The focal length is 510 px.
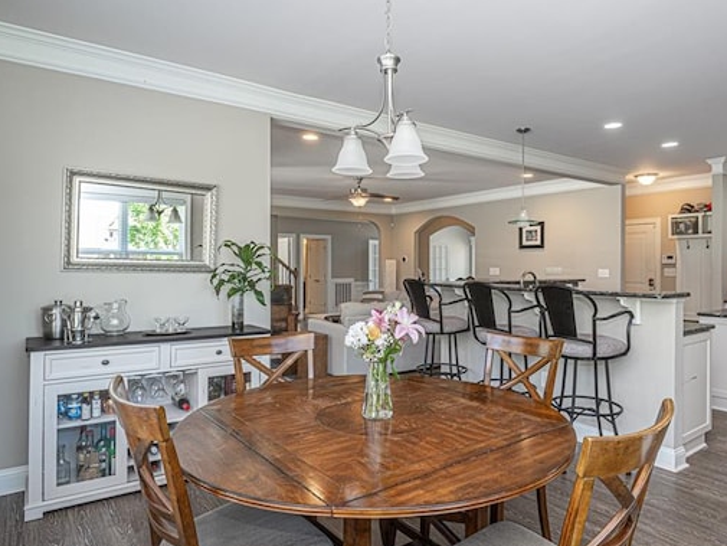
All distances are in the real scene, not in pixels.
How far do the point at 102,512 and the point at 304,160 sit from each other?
4.52 meters

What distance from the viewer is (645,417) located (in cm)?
334

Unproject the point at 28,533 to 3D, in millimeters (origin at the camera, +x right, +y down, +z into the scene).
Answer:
(-1610, 1256, 2565)

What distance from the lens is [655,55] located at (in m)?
3.00

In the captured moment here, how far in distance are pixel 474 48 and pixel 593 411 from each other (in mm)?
2456

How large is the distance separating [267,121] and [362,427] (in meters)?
2.71

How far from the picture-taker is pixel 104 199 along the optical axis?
3268 millimetres

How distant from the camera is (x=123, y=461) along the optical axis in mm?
2932

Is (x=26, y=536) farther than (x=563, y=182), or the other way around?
(x=563, y=182)

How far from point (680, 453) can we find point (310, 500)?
299 centimetres

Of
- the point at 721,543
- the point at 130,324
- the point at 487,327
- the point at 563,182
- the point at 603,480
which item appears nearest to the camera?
the point at 603,480

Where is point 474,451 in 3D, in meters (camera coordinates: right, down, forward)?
(0.33, 0.53, 1.50)

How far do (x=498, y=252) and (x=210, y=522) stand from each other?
7709 millimetres

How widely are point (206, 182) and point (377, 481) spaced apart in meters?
2.78

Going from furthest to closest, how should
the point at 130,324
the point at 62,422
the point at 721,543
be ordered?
the point at 130,324
the point at 62,422
the point at 721,543

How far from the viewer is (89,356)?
9.31 feet

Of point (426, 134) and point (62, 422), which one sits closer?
point (62, 422)

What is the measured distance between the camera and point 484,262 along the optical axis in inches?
355

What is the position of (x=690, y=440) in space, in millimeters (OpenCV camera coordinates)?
(2247, 1148, 3353)

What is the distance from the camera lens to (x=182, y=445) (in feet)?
5.32

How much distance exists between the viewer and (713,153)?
5531mm

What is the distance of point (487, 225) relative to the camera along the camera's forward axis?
898 centimetres
